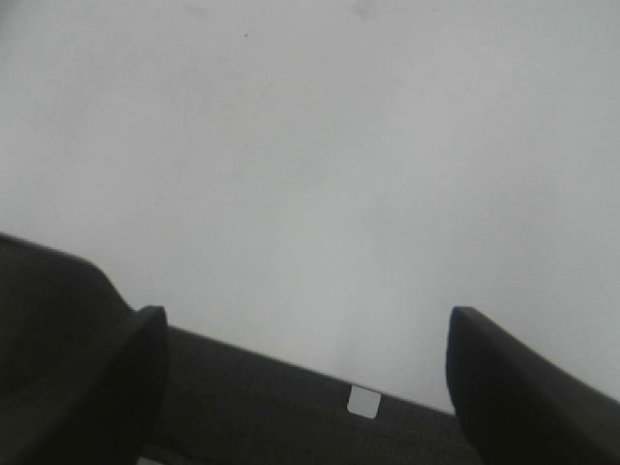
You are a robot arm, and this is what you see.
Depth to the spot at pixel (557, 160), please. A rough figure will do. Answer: Roughly 37 centimeters from the viewpoint.
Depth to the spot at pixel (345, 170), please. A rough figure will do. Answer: Roughly 35 centimeters from the viewpoint.
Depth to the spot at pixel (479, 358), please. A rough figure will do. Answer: Roughly 10 centimeters from the viewpoint.
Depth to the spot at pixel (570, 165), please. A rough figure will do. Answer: Roughly 37 centimeters from the viewpoint.
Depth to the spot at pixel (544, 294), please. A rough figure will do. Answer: Roughly 33 centimeters from the viewpoint.
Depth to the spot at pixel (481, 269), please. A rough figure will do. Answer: Roughly 33 centimeters from the viewpoint.
